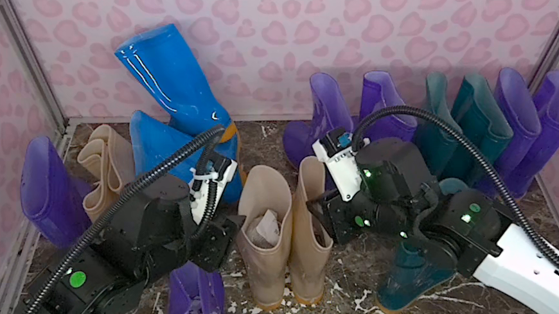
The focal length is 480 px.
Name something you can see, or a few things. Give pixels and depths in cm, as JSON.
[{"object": "beige rain boot lying", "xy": [265, 217], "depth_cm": 81.1}]
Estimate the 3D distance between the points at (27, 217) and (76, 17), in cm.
51.3
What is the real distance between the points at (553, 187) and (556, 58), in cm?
30.0
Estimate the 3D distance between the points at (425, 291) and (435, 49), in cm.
55.2
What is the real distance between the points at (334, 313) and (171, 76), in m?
0.573
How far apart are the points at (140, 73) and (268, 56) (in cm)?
30.7
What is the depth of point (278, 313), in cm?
90.7
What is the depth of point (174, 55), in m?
0.958
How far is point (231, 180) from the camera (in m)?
0.603
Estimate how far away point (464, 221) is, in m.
0.493
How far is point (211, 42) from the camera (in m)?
1.104
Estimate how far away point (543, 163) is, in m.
0.922
